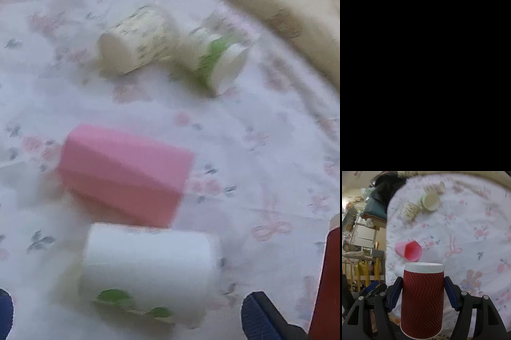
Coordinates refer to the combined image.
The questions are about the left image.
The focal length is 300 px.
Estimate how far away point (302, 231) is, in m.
0.286
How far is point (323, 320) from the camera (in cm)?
13.1
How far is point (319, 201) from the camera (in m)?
0.309
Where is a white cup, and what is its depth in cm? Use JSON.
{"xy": [149, 274], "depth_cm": 18.0}
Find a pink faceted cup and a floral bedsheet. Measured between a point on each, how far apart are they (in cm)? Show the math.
Pink faceted cup: at (127, 176), depth ≈ 21.0 cm
Floral bedsheet: at (294, 133), depth ≈ 34.8 cm
Difference across the image ≈ 24.0 cm
Depth difference = 34.8 − 21.0 = 13.8 cm
Straight-line distance = √(difference across the image² + depth difference²) = √(24.0² + 13.8²) = 27.7 cm
